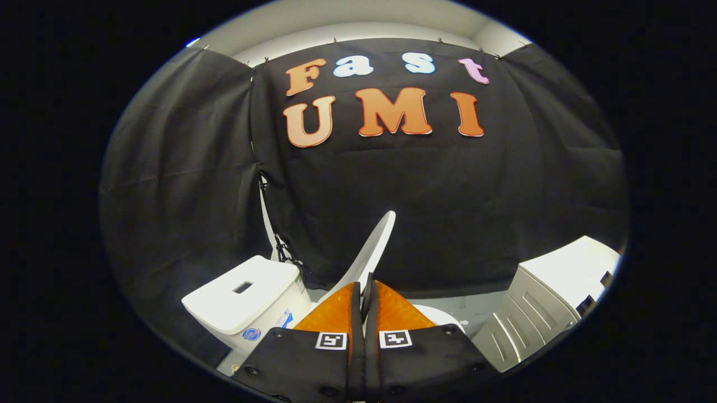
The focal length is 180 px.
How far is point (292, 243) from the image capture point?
4.437 ft

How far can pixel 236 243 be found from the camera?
0.885 m

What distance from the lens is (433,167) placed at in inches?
36.37

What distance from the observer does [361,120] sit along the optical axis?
3.005 feet

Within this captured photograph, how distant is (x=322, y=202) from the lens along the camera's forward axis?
3.722 feet

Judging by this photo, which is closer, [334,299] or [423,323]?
[423,323]

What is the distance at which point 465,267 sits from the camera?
1.051 meters

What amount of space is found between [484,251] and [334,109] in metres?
1.390

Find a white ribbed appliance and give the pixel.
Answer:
(538, 308)

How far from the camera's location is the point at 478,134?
811mm

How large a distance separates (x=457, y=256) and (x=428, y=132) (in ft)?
2.869

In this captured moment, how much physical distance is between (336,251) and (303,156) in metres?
0.762

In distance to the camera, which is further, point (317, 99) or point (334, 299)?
point (317, 99)

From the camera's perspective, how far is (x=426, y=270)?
1.113m

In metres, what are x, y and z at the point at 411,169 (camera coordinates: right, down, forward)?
(0.257, -0.244, 0.951)

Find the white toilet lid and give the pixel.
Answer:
[374, 246]

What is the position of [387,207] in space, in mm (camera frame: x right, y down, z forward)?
(136, -12, 1038)

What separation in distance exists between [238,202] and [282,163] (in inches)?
17.06

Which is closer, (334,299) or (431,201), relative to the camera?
(334,299)
